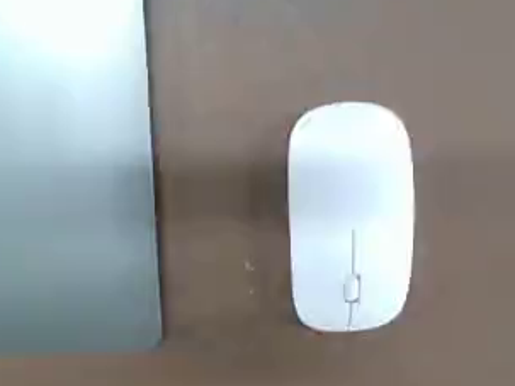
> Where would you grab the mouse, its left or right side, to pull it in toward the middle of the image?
Left.
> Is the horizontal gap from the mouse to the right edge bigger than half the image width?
No.
